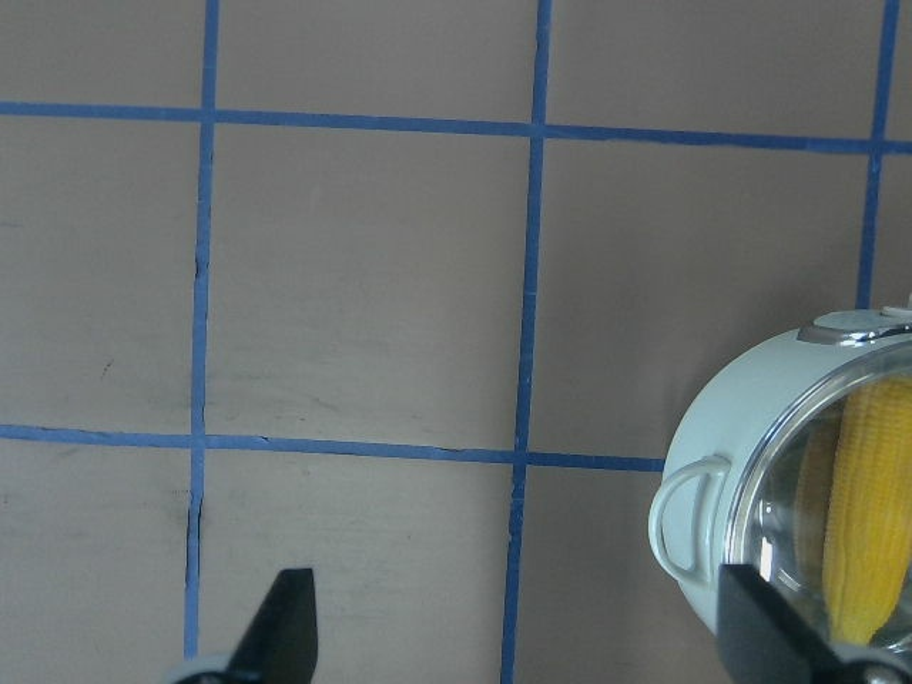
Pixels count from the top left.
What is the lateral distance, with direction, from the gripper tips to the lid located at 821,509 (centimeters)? 23.3 right
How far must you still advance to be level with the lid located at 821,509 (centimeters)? 27.8
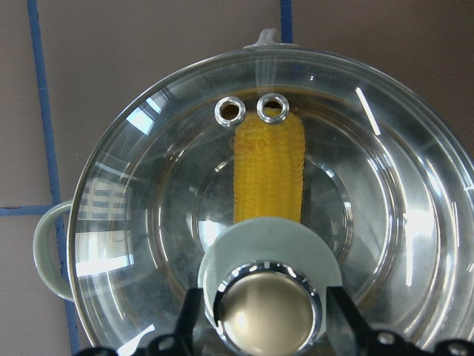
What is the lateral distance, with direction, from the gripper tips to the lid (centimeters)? 9.7 right
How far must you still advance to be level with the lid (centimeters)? 9.7
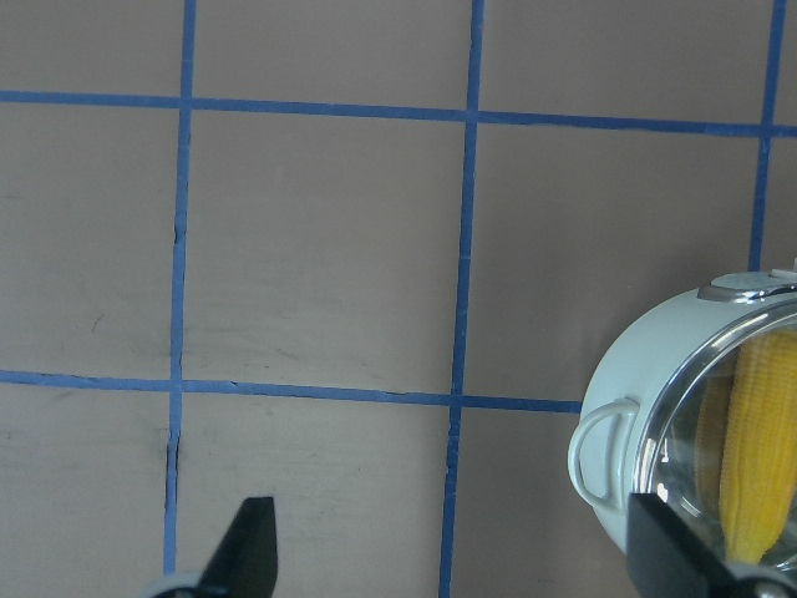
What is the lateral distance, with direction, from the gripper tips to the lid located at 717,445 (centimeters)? 23.2 right
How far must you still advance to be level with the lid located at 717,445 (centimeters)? 27.7
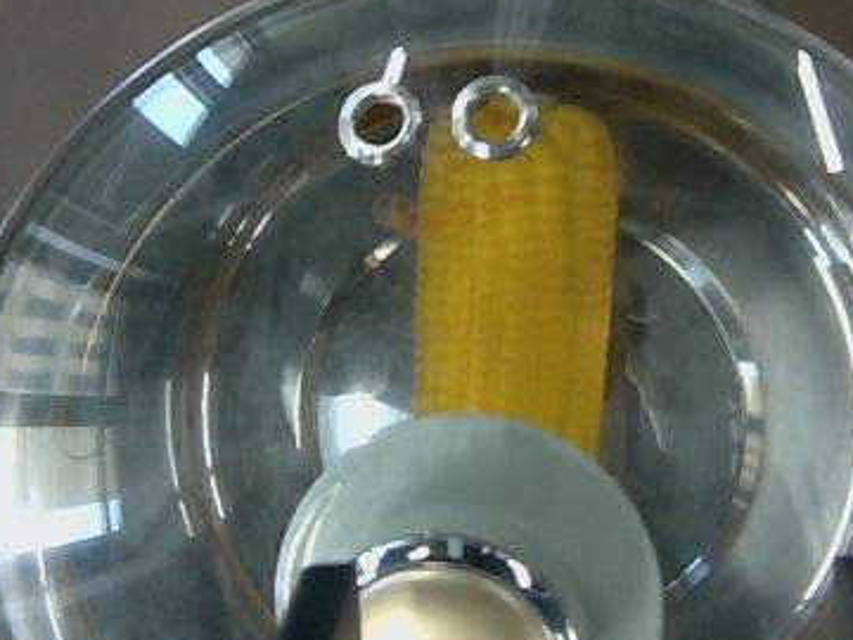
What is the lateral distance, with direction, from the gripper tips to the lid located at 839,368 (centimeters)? 7.0 right
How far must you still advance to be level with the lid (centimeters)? 11.5
